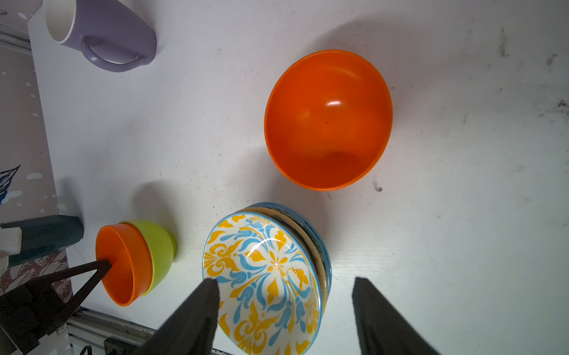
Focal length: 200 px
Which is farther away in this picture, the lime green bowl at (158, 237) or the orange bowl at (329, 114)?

the lime green bowl

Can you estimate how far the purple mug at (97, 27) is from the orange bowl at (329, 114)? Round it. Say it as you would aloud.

thirty-one centimetres

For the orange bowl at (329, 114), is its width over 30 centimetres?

no

